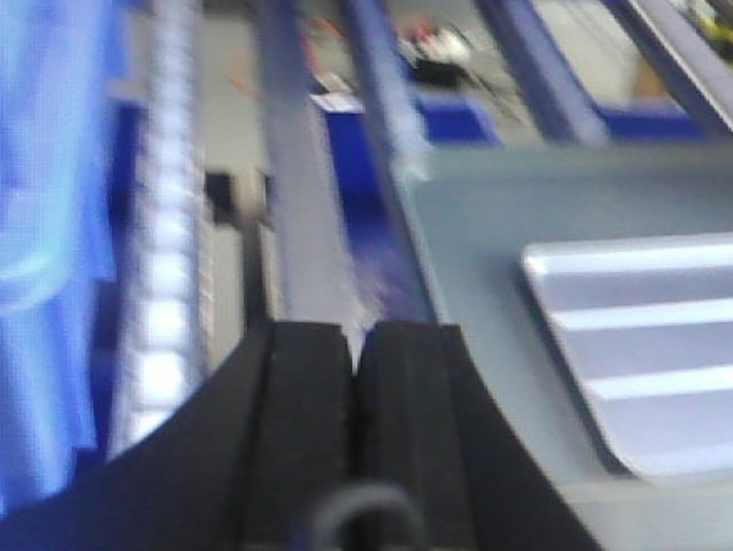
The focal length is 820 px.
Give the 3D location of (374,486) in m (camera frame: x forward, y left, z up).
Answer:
(0.083, -0.001, -0.021)

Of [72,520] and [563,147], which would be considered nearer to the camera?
[72,520]

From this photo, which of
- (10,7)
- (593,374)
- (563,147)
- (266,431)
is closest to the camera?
(266,431)

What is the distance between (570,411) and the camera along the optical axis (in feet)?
1.350

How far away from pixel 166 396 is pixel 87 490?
12.30 inches

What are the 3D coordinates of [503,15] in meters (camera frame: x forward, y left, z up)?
(0.712, -0.120, 0.229)

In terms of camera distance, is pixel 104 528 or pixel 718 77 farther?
pixel 718 77

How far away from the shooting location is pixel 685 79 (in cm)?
73.3

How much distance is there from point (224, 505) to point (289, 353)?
3.4 cm

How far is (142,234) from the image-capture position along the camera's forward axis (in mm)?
463

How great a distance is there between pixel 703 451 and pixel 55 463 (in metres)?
0.291

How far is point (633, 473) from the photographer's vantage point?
0.390 m

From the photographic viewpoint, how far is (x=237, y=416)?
91 millimetres

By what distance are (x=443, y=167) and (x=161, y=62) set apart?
0.756 feet

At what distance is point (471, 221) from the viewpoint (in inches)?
20.08

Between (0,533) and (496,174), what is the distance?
0.502 metres

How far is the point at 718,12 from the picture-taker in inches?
30.22

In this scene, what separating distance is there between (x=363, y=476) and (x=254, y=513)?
1.2cm

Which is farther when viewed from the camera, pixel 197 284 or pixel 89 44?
pixel 197 284

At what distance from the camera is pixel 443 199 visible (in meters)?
0.519

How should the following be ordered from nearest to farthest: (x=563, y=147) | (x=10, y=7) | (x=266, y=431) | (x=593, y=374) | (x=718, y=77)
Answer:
1. (x=266, y=431)
2. (x=10, y=7)
3. (x=593, y=374)
4. (x=563, y=147)
5. (x=718, y=77)

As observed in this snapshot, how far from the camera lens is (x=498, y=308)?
459 millimetres

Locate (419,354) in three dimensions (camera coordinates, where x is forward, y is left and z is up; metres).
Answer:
(0.106, -0.007, -0.010)
